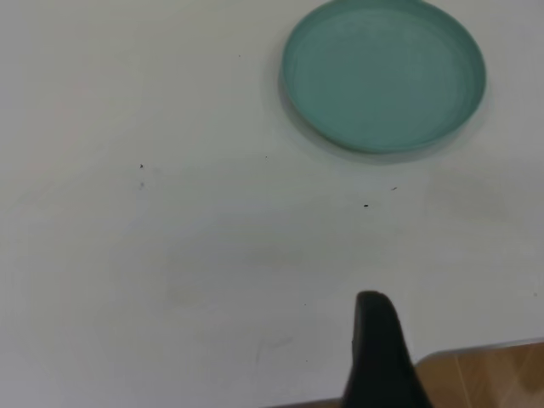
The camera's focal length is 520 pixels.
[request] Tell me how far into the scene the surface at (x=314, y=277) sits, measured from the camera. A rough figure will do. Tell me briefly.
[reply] Looking through the camera, the surface at (x=314, y=277) is about 0.44 metres away.
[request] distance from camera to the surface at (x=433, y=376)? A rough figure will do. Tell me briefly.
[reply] The surface at (x=433, y=376) appears at a camera distance of 0.41 metres.
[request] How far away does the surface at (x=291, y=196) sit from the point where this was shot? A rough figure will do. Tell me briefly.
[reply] Seen from the camera, the surface at (x=291, y=196) lies at a depth of 0.48 metres.
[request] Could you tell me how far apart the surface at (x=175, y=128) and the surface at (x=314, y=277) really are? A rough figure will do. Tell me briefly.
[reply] The distance of the surface at (x=175, y=128) from the surface at (x=314, y=277) is about 0.20 metres.
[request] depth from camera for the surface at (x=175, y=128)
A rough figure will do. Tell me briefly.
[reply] The estimated depth of the surface at (x=175, y=128) from the camera is 0.51 metres.
